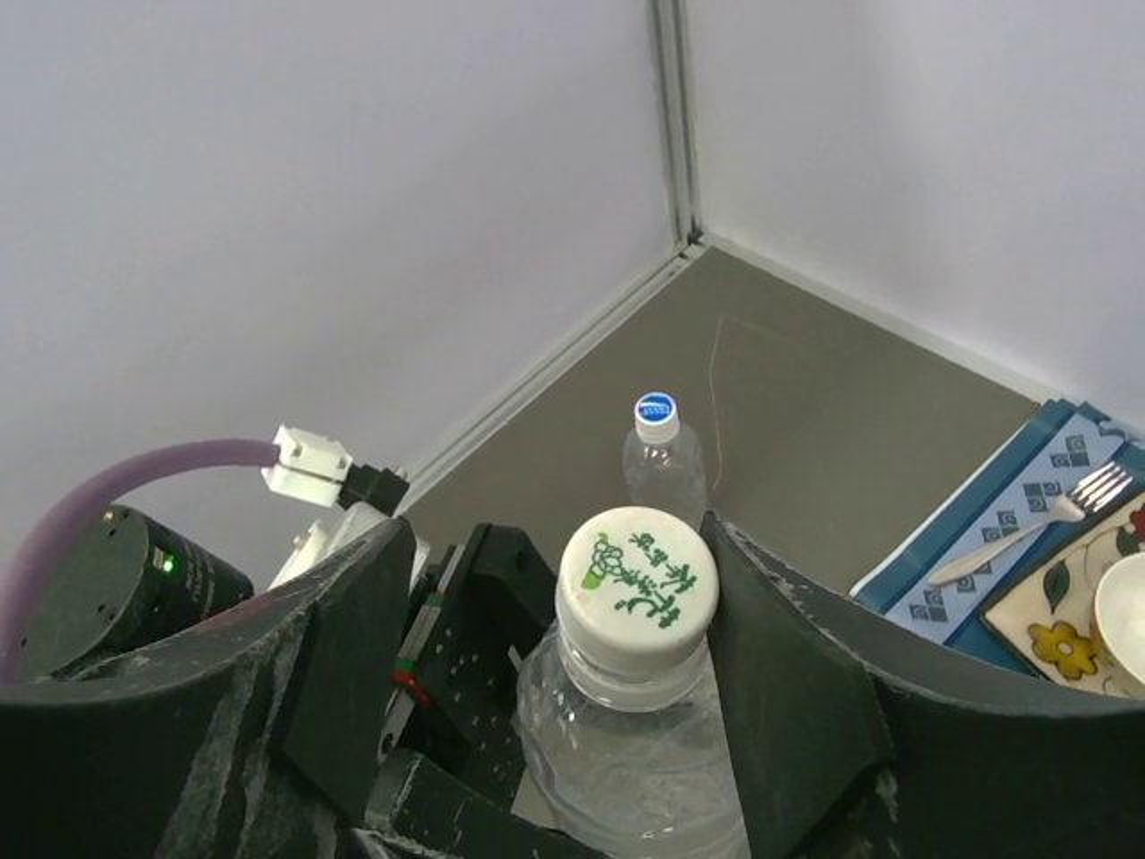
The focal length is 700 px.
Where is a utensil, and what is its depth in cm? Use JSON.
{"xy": [1102, 484], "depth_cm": 60.9}
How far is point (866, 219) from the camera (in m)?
0.733
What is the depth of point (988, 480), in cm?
64.1
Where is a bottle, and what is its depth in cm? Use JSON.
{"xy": [666, 478], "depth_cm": 53.6}
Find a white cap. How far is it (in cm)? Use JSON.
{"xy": [637, 586], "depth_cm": 12.7}
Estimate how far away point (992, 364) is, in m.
0.717
